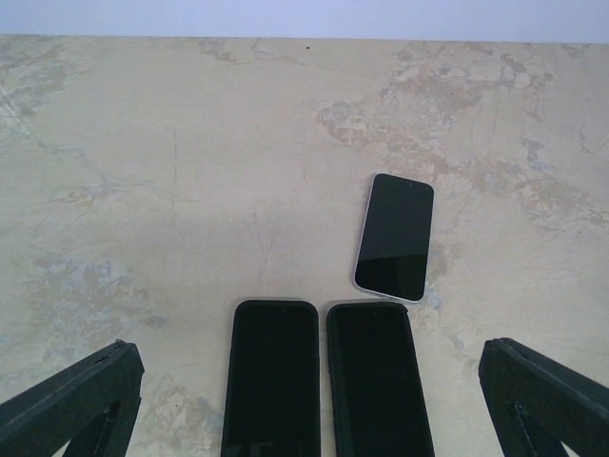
**how far is the phone in front of gripper along the direction its pointing
(Unit: millimetres) Tell me briefly.**
Still 278mm.

**left or right of the gripper, the phone? Tell me briefly.**
I'm going with right.

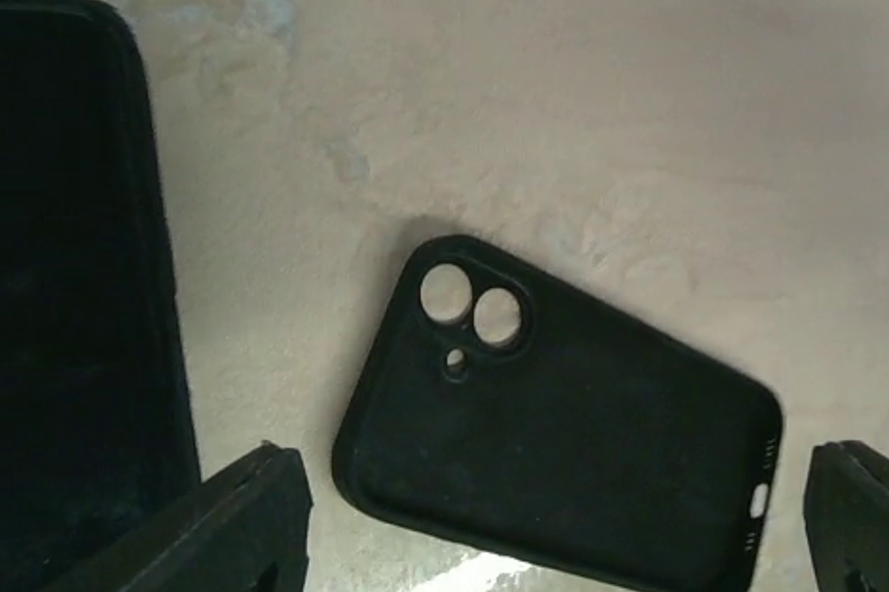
**how far is the case located at (563, 420) in front of gripper along the direction its pointing
(Unit: millimetres) Tell me briefly.**
Still 102mm.

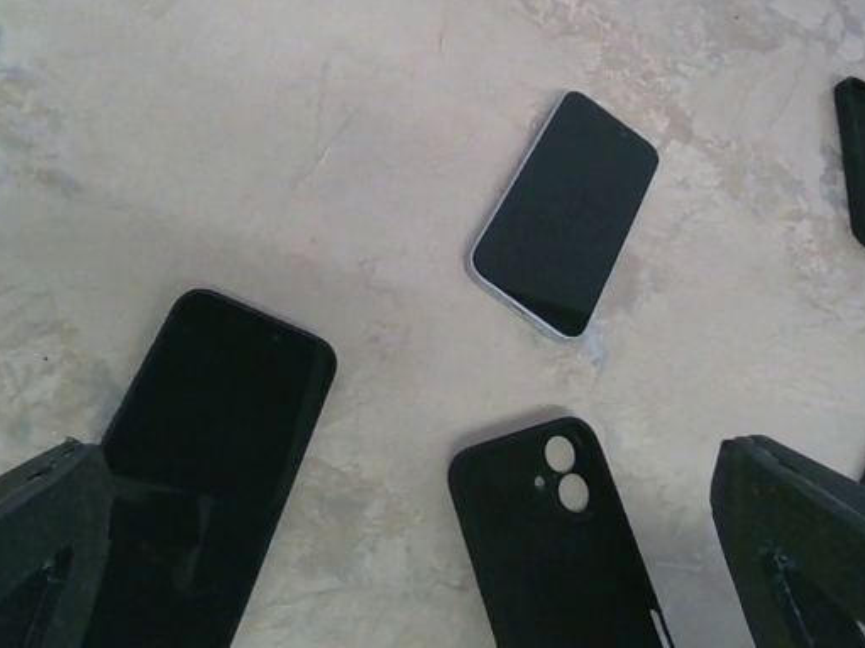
**how far is the glossy phone located at (222, 420) in front of gripper along the direction its pointing
(Unit: millimetres) Tell me briefly.**
Still 128mm.

